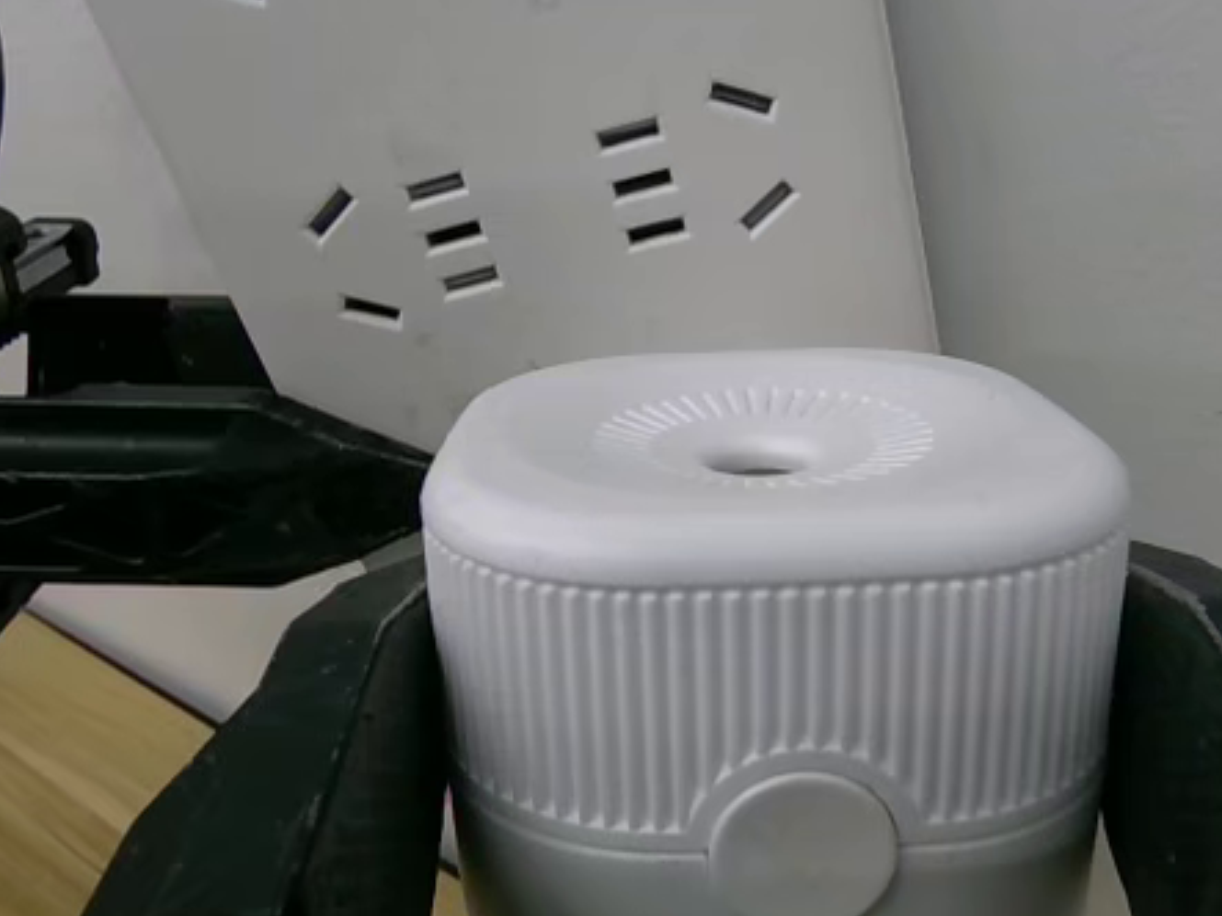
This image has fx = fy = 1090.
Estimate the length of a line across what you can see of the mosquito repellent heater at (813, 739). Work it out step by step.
Real size ~ 4.9 cm
Edge pixels: (451, 739), (1107, 739)
Size in the image = 1107 - 451 = 656 px
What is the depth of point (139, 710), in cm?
44.3
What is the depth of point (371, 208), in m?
0.128
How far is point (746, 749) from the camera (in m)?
0.071
